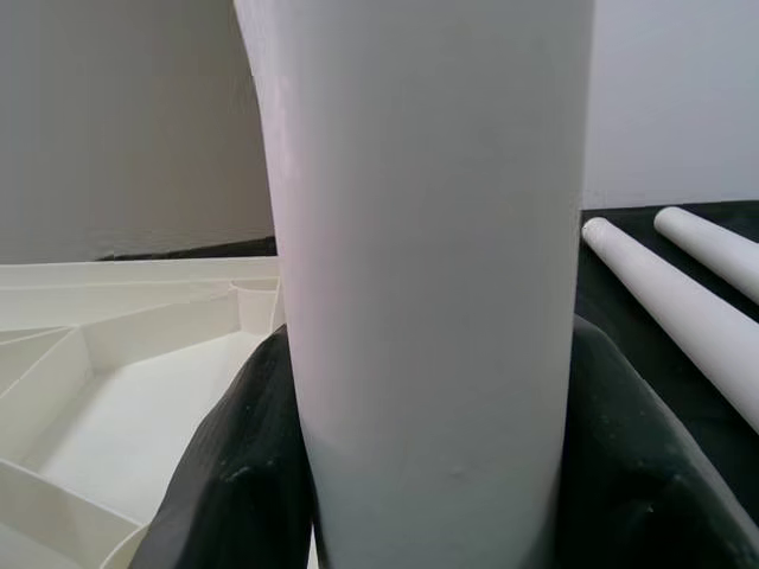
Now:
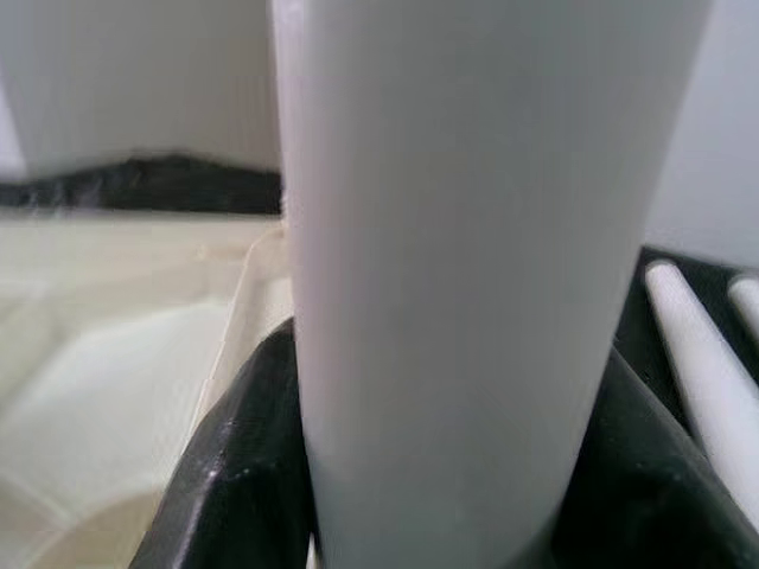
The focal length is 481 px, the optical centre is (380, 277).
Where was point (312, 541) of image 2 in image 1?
on the gripper
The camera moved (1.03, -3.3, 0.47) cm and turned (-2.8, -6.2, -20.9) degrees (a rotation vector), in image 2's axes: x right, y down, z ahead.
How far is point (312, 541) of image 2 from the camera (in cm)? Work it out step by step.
Match in image 1: it moves with the camera, so can't triangulate
Estimated depth: about 6.7 cm
